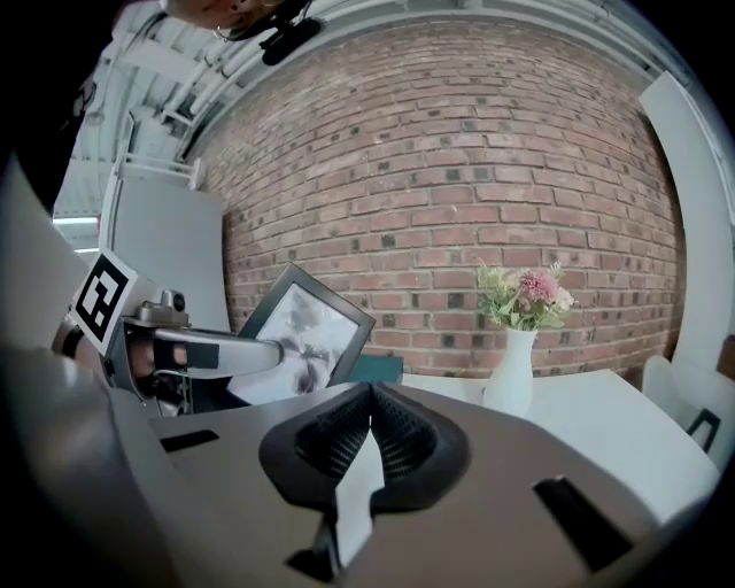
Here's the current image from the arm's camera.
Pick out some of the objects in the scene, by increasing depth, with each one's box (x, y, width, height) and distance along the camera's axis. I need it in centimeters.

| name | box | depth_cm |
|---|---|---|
| white vase | [482, 327, 54, 90] | 26.5 |
| teal box | [346, 355, 57, 29] | 44.7 |

